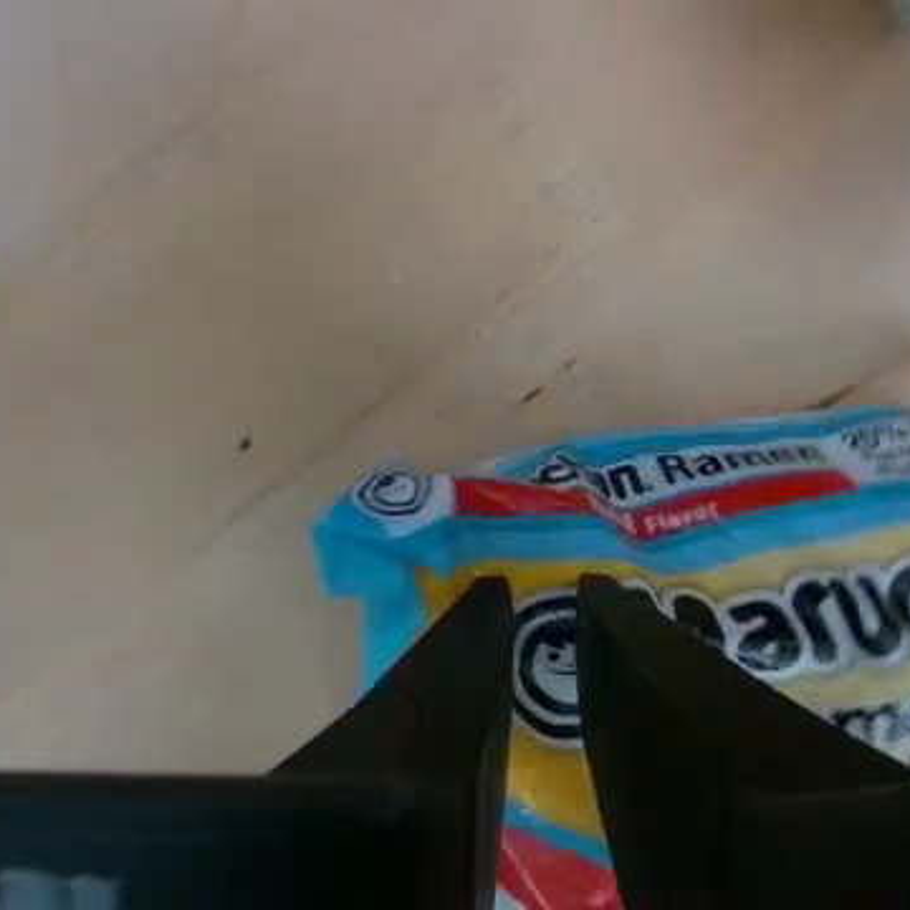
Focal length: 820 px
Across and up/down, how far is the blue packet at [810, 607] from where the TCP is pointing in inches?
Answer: Slide 1.6 inches right and 0.2 inches down.
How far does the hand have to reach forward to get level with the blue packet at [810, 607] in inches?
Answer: Looks like 0.4 inches.
